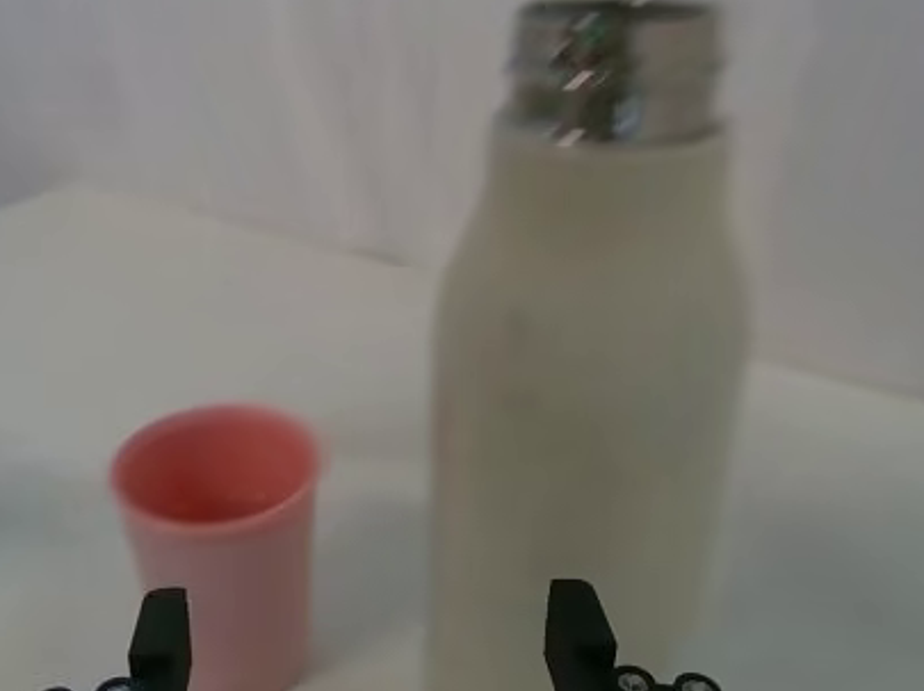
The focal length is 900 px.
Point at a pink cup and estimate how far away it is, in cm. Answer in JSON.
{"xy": [213, 480], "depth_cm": 31.7}
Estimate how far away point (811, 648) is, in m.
0.314
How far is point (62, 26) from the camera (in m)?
0.738
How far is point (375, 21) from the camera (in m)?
0.560
